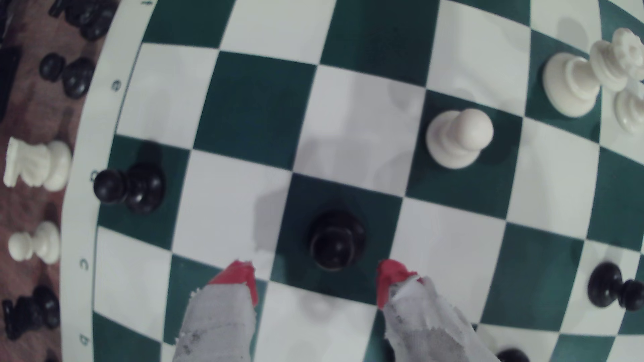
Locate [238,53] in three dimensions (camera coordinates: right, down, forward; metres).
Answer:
(-0.035, -0.048, 0.136)

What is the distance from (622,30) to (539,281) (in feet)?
0.310

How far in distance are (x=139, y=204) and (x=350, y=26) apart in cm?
9.6

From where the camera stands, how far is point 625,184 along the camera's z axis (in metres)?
0.129

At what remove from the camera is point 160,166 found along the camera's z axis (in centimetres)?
13.7

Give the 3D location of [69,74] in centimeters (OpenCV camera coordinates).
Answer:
(-11.2, -4.8, 13.0)

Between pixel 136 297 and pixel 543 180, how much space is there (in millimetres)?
157

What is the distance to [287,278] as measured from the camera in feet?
0.440

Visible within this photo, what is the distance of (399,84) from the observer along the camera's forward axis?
13.4 cm

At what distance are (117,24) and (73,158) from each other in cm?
6.0

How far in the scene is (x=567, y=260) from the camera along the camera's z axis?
0.427ft

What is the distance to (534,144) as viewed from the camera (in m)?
0.132

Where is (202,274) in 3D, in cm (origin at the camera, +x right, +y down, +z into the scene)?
(-4.7, 3.0, 13.5)

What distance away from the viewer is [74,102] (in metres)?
0.141

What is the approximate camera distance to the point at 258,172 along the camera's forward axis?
135mm

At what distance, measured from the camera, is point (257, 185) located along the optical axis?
135 millimetres

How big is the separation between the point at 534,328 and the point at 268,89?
13.0 cm

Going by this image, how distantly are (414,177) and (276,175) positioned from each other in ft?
0.147
